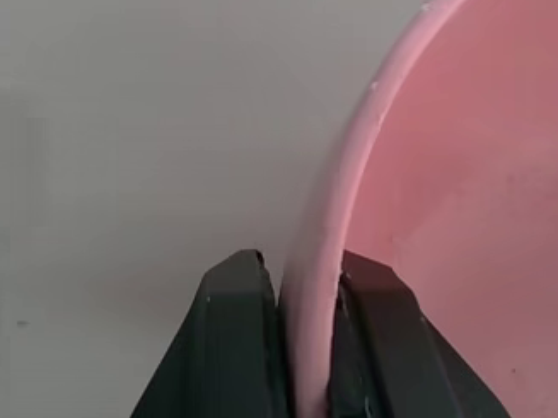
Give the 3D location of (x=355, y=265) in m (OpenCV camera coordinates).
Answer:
(0.009, 0.007, 0.080)

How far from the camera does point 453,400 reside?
6.5 centimetres

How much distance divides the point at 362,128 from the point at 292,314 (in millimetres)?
21

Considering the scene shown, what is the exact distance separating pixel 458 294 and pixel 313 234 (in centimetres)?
6.7

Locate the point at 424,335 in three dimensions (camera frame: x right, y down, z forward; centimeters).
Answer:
(1.5, 1.3, 7.0)

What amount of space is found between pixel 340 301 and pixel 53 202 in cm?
8.4

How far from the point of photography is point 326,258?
70 mm

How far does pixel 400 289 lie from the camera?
0.076 metres

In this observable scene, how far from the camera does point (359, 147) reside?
0.072 metres

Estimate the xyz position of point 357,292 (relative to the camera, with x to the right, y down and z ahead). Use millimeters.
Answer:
(8, 9, 74)

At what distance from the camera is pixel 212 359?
0.210ft

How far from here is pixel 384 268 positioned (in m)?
0.080

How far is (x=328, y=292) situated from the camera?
70mm

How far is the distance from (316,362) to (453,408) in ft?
0.044

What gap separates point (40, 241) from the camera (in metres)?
0.135

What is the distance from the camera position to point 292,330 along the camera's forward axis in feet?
0.231

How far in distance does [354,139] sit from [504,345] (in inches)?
3.05
